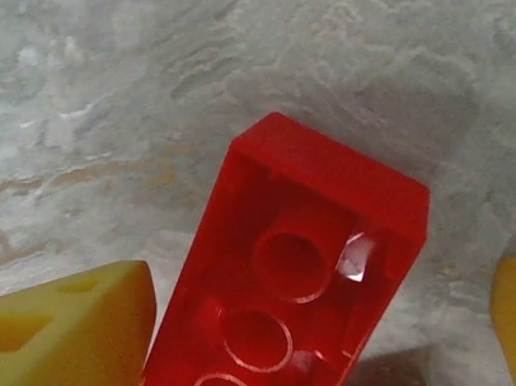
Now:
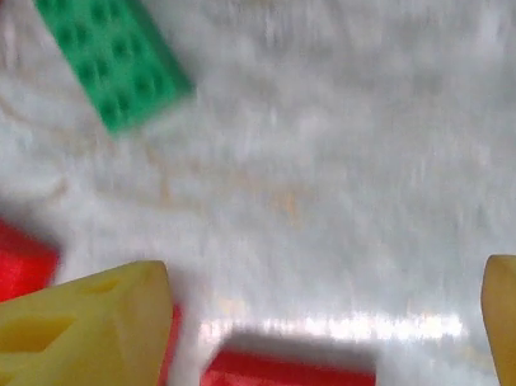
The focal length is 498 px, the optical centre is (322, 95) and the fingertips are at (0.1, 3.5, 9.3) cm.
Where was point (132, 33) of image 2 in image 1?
out of view
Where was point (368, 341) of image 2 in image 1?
[395, 349]
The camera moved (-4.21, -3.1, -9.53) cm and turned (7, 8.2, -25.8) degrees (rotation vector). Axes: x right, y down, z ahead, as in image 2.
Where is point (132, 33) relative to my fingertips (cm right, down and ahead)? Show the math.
Match in image 1: out of view, so can't triangulate
Depth ≈ 18.3 cm
Right of the camera = (x − centre x) × depth / focal length = (132 − 322) × 18.3 / 498 = -7.0 cm
Down from the camera = (y − centre y) × depth / focal length = (33 − 95) × 18.3 / 498 = -2.3 cm
From the fingertips = (right, down, depth) − fingertips = (-7.0, -2.3, 18.3) − (0.1, 3.5, 9.3) = (-7.1, -5.8, 9.0) cm
Between the fingers? no
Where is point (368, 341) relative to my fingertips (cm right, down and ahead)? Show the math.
Match in image 1: (395, 349)
Lens distortion: small
With the camera's turn undone = (395, 349) rotated by (-7, -8.2, 25.8) degrees = (187, 422)
Disparity in x = 187 − 368 = -181 px
Pixels from centre = 187 − 322 = -135 px
Depth = (focal length × move right − pixels from centre × move ahead) / disparity = (498 × (-4.21) − (-135) × (-9.53)) / (-181) = (-2096.58 − 1286.55) / (-181) = -3383.13 / (-181) = 18.7 cm
Right of the camera = (x − centre x) × depth / focal length = (368 − 322) × 18.7 / 498 = 1.7 cm
Down from the camera = (y − centre y) × depth / focal length = (341 − 95) × 18.7 / 498 = 9.2 cm
From the fingertips = (right, down, depth) − fingertips = (1.7, 9.2, 18.7) − (0.1, 3.5, 9.3) = (1.6, 5.7, 9.4) cm
Between the fingers? no
